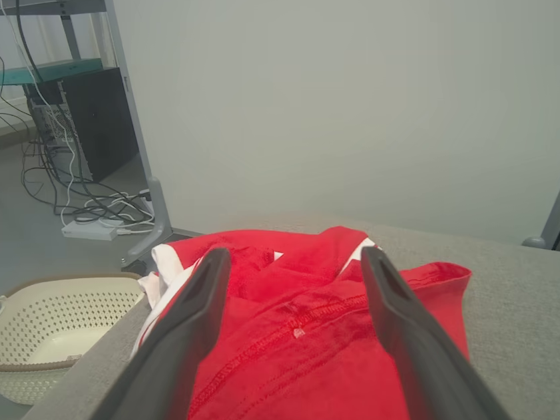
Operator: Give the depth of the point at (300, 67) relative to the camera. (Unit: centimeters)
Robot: About 62.8 cm from the camera.
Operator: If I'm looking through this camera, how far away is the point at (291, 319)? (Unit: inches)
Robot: Somewhere near 7.0 in.
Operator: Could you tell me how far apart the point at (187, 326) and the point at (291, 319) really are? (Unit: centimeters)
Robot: That's roughly 11.0 cm.
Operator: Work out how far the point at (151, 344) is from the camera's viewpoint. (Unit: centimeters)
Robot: About 7.1 cm from the camera.
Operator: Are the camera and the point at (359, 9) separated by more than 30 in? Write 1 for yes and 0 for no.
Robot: 0
